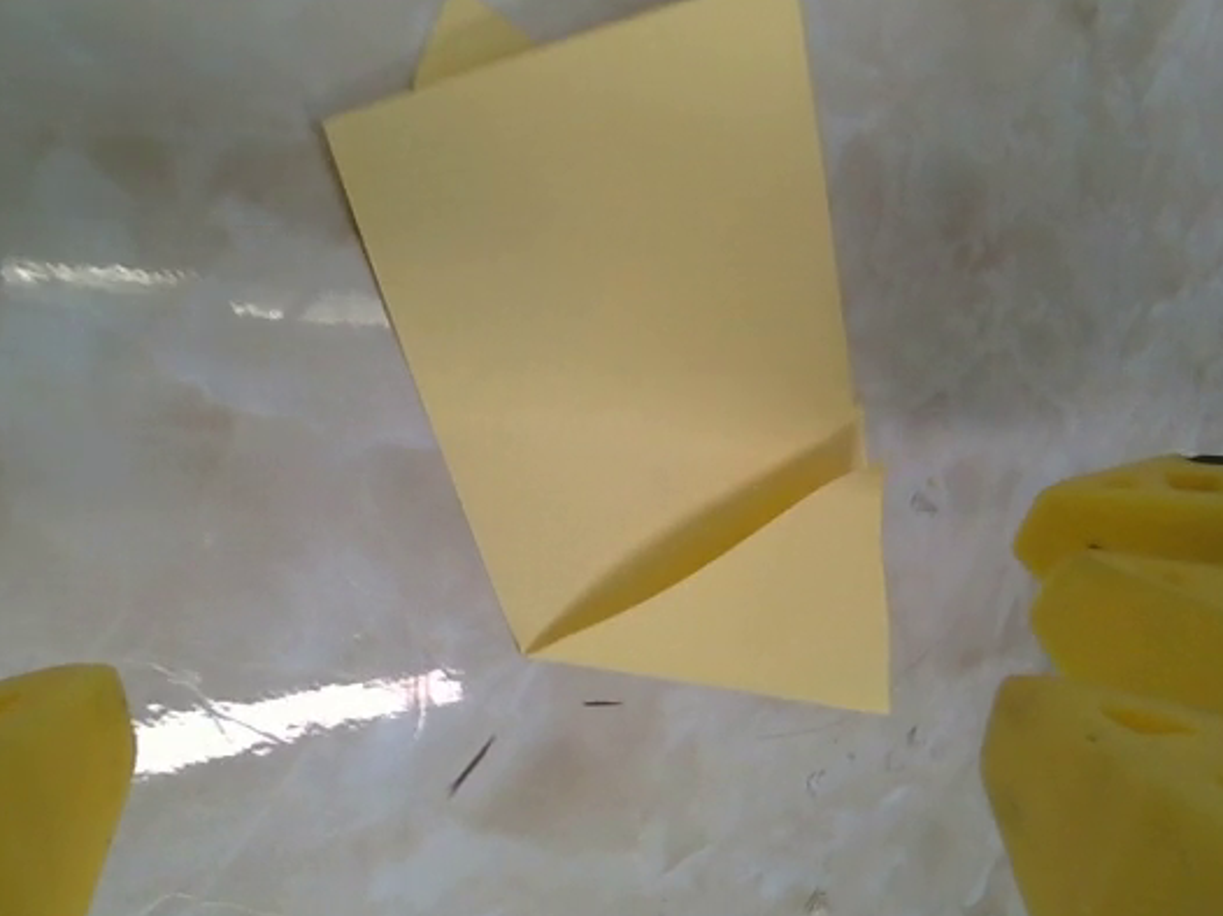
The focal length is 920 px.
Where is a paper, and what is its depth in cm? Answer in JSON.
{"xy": [591, 212], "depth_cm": 16.9}
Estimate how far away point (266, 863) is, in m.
0.148
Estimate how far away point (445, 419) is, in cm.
15.7
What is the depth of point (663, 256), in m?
0.181
